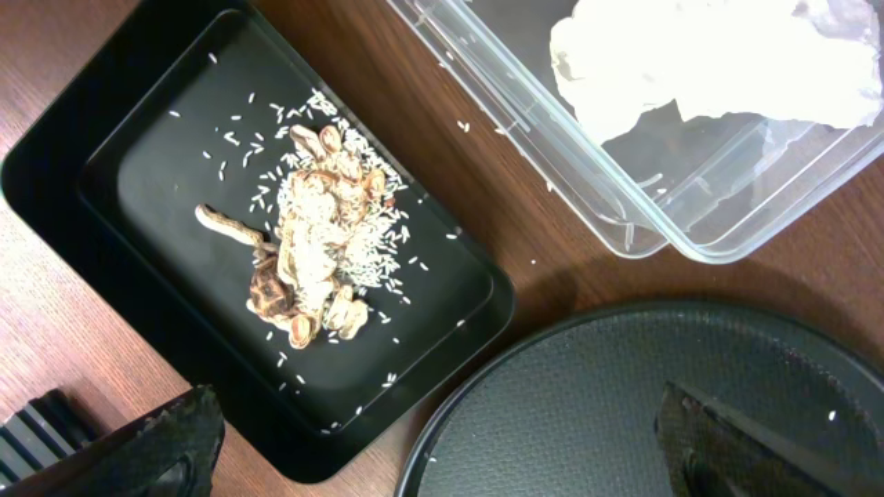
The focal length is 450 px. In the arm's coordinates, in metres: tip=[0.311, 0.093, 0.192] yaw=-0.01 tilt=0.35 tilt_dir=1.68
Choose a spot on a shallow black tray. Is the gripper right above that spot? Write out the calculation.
Shallow black tray: at (108, 173)
Where the gripper would land: (454, 269)
Error right in the image: about -0.231 m
Error up in the image: about 0.061 m
Image right, in the arm's axes = (cos(yaw), sin(yaw)) = (cos(-0.01), sin(-0.01)) = (1.000, -0.010)
Image up, in the arm's axes = (-sin(yaw), cos(yaw)) = (0.010, 1.000)
Move = error right * image right + error up * image up = -0.231 * (1.000, -0.010) + 0.061 * (0.010, 1.000) = (-0.230, 0.063) m
Goal = tip + move = (0.311, 0.093) + (-0.230, 0.063) = (0.081, 0.156) m
Length of the move = sqrt((-0.230)^2 + 0.063^2) = 0.238 m
Lined up (within 0.02 m)? 0.238 >= 0.02, so no
